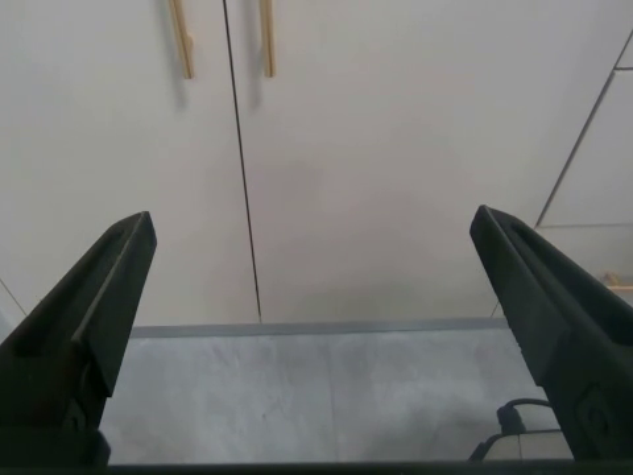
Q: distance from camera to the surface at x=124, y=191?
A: 0.510 meters
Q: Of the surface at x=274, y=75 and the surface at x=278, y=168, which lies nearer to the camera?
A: The surface at x=274, y=75
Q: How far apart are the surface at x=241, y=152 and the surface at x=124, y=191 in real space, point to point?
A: 0.158 meters
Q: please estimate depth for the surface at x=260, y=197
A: 0.534 meters
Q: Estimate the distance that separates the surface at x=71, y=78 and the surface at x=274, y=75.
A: 0.207 meters
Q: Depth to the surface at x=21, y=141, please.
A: 0.452 meters
